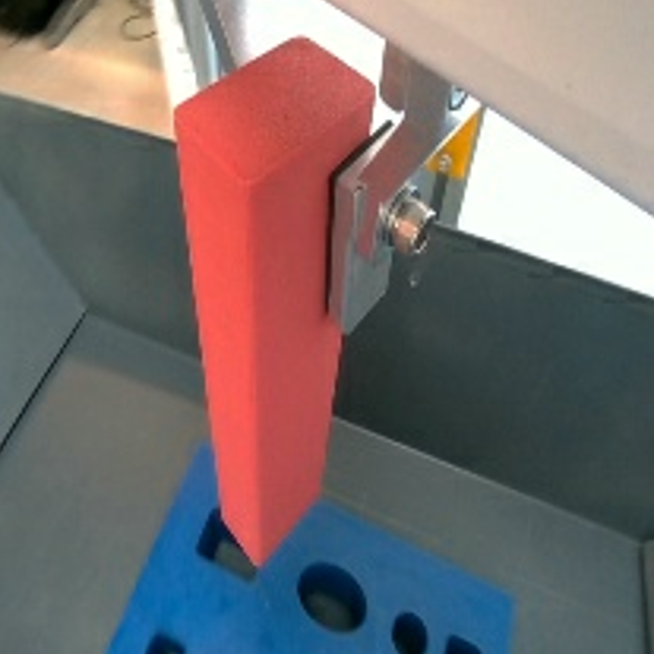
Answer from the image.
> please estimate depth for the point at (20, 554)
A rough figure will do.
approximately 353 mm
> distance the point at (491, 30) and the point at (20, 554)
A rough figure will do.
approximately 414 mm
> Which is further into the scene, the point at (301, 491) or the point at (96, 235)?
the point at (96, 235)
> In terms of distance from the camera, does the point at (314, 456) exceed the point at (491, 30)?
yes
